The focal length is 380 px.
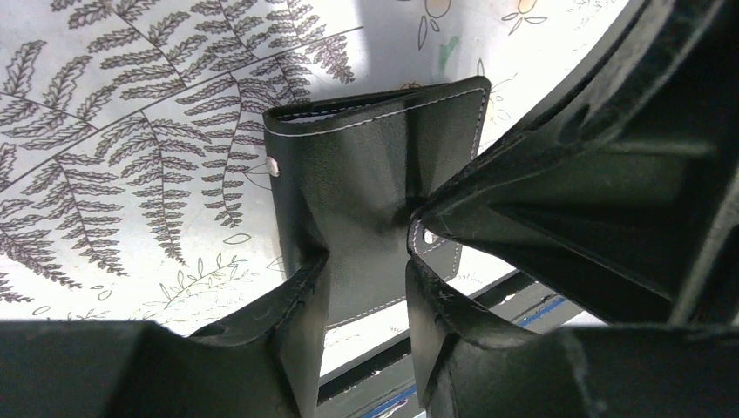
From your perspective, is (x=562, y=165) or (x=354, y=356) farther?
(x=354, y=356)

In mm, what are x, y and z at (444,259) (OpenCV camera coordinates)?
(34, 22, 175)

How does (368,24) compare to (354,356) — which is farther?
(354,356)

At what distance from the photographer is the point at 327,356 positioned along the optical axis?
8.49 inches

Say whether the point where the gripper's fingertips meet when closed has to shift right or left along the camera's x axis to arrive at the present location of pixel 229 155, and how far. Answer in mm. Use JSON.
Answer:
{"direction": "left", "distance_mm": 42}

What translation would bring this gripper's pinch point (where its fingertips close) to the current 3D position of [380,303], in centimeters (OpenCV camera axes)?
(0.6, 2.3, 2.4)

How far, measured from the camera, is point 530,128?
0.301 feet

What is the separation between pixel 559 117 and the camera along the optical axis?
79 mm

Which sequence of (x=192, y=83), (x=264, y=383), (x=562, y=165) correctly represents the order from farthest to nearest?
(x=192, y=83)
(x=562, y=165)
(x=264, y=383)

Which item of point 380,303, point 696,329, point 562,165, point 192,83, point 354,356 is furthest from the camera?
point 354,356

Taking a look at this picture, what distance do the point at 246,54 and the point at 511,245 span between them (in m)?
0.096

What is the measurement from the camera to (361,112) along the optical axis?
11.3cm

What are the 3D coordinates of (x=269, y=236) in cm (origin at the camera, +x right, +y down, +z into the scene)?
(-3.9, 0.9, 14.3)

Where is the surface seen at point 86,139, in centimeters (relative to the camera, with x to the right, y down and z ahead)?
(-7.4, -1.9, 9.6)

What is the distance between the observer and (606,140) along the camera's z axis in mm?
62

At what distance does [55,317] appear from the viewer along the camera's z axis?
0.400ft

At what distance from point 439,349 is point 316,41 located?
8.9cm

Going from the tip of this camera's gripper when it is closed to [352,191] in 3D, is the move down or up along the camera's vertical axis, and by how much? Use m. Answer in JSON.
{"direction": "up", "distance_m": 0.026}

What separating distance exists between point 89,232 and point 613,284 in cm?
15.0

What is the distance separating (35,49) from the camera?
0.266ft

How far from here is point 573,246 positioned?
3.69 inches

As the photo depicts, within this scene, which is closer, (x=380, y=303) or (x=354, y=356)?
(x=380, y=303)

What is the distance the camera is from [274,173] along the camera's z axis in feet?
0.398

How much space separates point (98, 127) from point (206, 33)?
0.037 m

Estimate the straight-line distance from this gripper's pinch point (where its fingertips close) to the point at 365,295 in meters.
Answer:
0.024

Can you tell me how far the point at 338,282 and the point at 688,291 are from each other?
0.110 metres

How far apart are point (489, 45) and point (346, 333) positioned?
0.521ft
